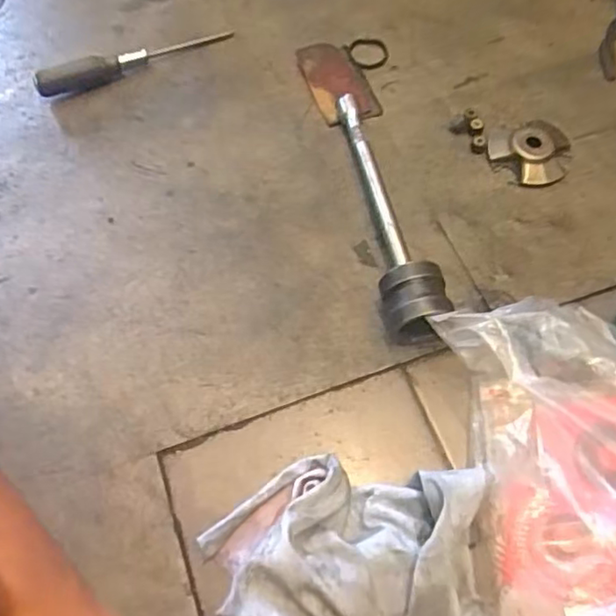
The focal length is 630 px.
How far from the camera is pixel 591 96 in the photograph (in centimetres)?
62.3

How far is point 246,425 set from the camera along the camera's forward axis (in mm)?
490

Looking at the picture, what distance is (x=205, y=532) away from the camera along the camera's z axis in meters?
0.448

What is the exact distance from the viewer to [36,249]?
57.2 cm

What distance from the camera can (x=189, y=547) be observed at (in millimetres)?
447

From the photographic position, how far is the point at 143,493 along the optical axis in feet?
1.528

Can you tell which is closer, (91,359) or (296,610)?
(296,610)

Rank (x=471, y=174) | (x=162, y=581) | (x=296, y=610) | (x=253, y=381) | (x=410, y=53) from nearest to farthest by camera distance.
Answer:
(x=296, y=610)
(x=162, y=581)
(x=253, y=381)
(x=471, y=174)
(x=410, y=53)

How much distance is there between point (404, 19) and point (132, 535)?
0.561m

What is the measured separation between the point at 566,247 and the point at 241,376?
0.300 metres

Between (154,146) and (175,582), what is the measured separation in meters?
0.396

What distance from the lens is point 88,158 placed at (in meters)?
0.622

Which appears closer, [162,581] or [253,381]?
[162,581]

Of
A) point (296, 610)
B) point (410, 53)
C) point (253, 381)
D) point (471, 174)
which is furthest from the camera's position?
point (410, 53)

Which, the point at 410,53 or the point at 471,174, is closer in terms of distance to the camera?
the point at 471,174

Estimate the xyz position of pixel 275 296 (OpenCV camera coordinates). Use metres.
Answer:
(-0.028, -0.010, 0.538)

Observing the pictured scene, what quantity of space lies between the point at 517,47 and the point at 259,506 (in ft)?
1.714

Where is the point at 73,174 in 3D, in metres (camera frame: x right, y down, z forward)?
(-0.231, -0.131, 0.615)

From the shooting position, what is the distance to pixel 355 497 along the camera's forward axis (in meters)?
0.456

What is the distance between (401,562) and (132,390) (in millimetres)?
245

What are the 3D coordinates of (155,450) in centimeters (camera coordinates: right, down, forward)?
(-11.7, 11.0, 48.2)

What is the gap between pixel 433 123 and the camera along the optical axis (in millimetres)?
617

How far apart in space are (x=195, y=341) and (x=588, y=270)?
1.118 ft
